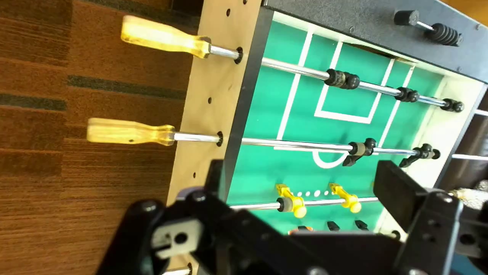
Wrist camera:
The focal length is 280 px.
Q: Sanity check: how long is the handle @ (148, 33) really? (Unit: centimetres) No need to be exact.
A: 12
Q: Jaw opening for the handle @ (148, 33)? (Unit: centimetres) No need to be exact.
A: 3
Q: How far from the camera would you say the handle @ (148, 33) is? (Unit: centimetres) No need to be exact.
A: 38
